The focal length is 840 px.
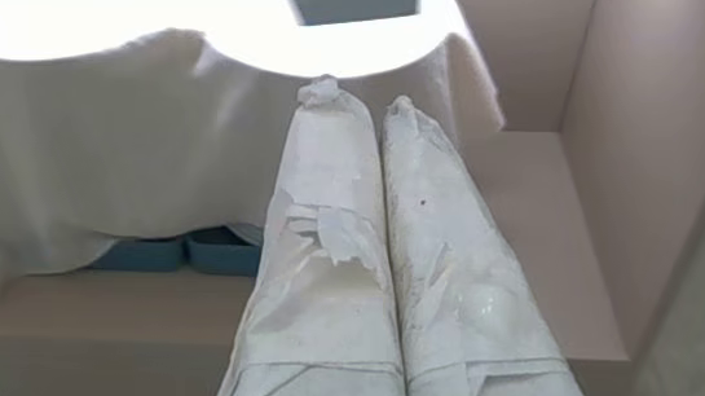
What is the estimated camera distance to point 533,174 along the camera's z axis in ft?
3.28

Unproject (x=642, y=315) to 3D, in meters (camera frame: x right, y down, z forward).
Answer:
(0.266, 0.108, 0.795)

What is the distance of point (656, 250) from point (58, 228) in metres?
0.55

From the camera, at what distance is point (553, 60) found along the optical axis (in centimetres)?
100.0

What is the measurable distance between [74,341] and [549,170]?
56.8 centimetres

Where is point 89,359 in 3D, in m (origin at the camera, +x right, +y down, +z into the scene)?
(-0.256, 0.156, 0.807)

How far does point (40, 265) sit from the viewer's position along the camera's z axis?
0.82 metres

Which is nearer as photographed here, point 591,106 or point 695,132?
point 695,132

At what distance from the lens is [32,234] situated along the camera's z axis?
0.79 m

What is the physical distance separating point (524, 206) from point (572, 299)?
0.13 meters

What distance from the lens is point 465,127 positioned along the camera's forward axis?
2.601ft

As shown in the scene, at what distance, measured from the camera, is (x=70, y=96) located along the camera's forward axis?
2.340 feet

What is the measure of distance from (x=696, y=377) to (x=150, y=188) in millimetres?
933

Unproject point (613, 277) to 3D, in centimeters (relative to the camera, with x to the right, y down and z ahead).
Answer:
(26.1, 8.0, 86.3)

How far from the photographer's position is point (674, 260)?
72.6 centimetres

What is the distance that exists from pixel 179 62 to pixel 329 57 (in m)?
0.13

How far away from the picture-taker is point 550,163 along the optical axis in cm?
101.8

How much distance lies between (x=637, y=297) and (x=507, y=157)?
26.9 cm

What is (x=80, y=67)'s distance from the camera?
70.4 centimetres
